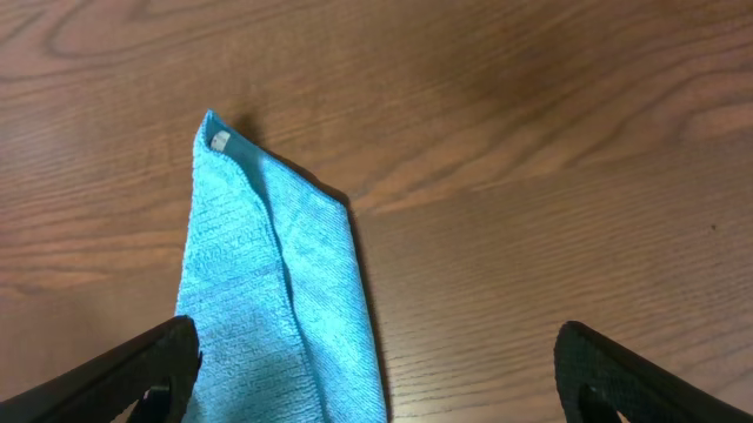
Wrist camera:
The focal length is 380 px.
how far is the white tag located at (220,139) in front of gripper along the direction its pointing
22.2 cm

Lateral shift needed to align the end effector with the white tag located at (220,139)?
left 12.1 cm

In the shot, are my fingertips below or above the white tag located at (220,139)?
below

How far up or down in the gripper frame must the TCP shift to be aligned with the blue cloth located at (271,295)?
down 11.1 cm

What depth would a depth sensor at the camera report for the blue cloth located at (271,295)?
29.4 cm

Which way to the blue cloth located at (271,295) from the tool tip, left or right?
left

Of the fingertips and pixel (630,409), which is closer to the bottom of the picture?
pixel (630,409)

